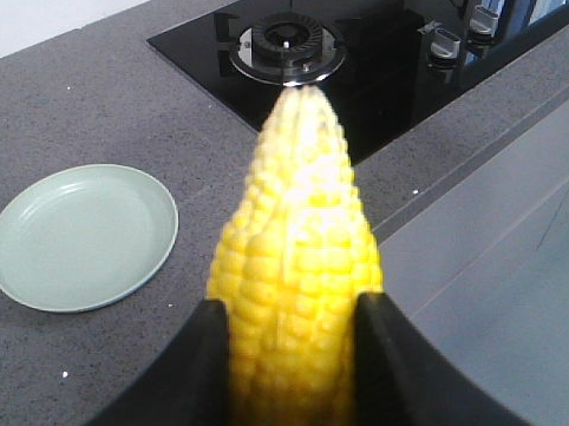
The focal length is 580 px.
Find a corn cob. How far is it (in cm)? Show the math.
Position in the image: (296, 255)
Opposite edges: (207, 292), (360, 292)
Size in the image = 360 - 207 = 153 px
Actual size ≈ 3.1 cm
Depth = focal length × actual size / size in the image = 580 × 3.1 / 153 = 11.8 cm
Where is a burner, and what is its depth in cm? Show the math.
Position in the image: (286, 48)
Opposite edges: (237, 48), (344, 48)
Size in the image = 344 - 237 = 107 px
Actual size ≈ 15.9 cm
Depth = focal length × actual size / size in the image = 580 × 15.9 / 107 = 86.2 cm
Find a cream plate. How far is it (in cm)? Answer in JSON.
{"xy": [86, 234], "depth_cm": 64.4}
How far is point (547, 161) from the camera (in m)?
1.041
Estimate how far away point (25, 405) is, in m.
0.522
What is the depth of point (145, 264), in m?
0.613
